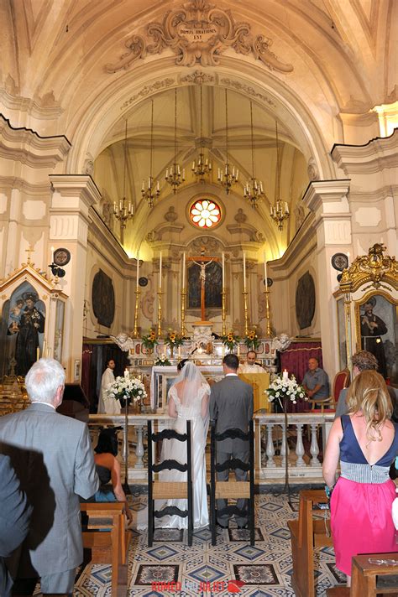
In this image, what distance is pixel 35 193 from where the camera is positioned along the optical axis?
9.52 metres

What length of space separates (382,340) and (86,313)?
8.05 meters

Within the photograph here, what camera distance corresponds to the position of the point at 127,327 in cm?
1742

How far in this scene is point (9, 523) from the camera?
1.71 metres

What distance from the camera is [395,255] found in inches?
358

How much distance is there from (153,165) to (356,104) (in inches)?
367

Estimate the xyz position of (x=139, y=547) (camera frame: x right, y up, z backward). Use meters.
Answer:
(-0.56, -2.35, -4.19)

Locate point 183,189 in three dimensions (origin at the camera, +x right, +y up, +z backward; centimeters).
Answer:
(-67, 469, -1905)

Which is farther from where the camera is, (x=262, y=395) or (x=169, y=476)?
(x=262, y=395)

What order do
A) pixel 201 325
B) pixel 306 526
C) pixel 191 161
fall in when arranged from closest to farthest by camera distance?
pixel 306 526, pixel 201 325, pixel 191 161

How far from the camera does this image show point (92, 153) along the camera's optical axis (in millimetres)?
10477

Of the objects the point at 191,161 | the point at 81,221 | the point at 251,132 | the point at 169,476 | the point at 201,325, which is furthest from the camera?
the point at 191,161

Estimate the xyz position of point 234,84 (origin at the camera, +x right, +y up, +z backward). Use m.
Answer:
(0.89, 5.35, -11.10)

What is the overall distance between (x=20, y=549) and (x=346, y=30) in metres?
11.2

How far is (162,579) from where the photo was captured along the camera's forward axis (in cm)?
355

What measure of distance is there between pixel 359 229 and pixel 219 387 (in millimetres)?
6080

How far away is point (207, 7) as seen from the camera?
10.6 metres

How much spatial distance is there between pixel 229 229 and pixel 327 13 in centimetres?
948

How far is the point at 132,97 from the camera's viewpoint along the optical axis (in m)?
10.9

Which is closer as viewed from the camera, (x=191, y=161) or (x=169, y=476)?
(x=169, y=476)

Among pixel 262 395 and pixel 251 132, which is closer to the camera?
pixel 262 395

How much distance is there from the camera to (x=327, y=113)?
33.7 feet

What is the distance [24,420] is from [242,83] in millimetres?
10618
